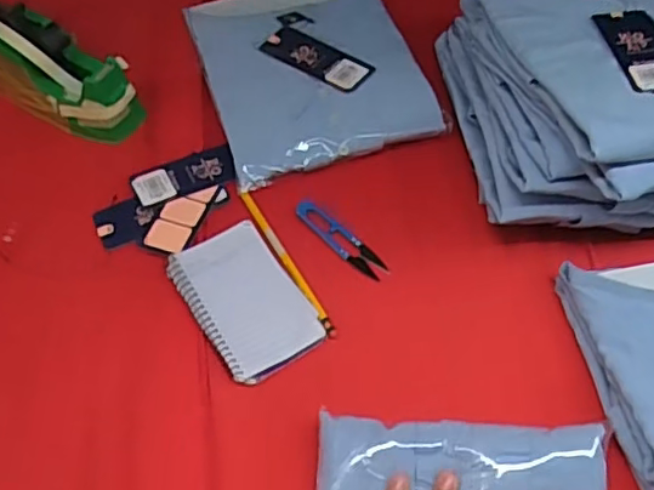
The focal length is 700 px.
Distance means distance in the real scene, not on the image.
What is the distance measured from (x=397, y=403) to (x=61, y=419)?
0.852ft

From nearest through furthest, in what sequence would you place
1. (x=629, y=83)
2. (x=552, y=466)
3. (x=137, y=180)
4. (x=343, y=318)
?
(x=552, y=466) < (x=629, y=83) < (x=343, y=318) < (x=137, y=180)

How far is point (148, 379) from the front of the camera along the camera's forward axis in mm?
566

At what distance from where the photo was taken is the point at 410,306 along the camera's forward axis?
0.598m

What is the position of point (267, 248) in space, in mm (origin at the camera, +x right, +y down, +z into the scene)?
(-53, 3, 630)

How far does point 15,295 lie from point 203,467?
0.228m

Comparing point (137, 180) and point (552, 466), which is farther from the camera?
point (137, 180)

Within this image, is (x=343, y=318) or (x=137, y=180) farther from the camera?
(x=137, y=180)

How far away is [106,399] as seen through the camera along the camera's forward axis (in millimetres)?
556

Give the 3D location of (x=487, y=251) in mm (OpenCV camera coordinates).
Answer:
(144, 6, 626)

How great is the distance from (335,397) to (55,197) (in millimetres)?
336

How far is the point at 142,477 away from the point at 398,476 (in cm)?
19.1

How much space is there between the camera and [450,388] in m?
0.543

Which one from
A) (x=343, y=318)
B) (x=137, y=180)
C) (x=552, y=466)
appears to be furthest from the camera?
(x=137, y=180)

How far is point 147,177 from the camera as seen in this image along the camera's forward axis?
67.4 cm

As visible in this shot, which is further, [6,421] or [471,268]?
[471,268]

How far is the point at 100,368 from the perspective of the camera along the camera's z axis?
0.571 m

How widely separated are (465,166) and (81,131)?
1.250 feet

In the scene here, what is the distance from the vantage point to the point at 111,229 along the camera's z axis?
2.136 feet

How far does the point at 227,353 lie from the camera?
22.49 inches

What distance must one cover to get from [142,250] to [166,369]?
0.386 feet

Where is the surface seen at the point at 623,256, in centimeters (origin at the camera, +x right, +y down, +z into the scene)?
(27.0, 1.0, 63.1)

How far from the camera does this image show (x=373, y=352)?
0.571m
